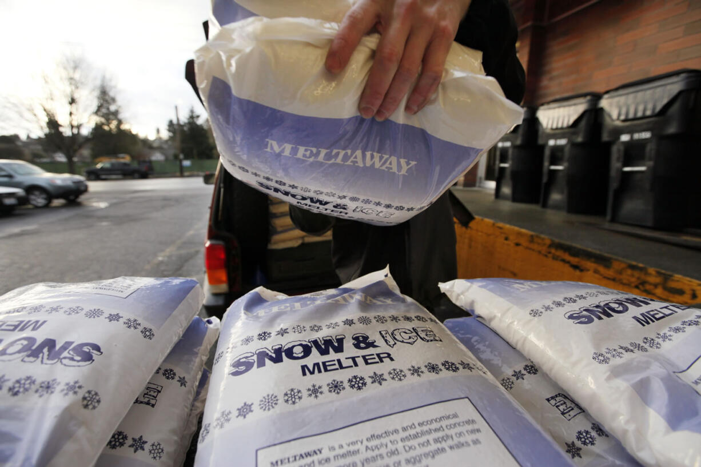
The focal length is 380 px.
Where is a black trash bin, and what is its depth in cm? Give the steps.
Pixel: (573, 154)
Edge pixels: (568, 96), (578, 213)
Span in pixels = sqrt((578 - 568)^2 + (213 - 96)^2) = 117 px
True span: about 125.1 cm
Depth = focal length * true span / span in pixels = 380 * 125.1 / 117 = 406.3 cm
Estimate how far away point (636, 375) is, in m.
1.327
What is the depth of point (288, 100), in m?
1.351
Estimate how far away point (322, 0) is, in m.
1.441
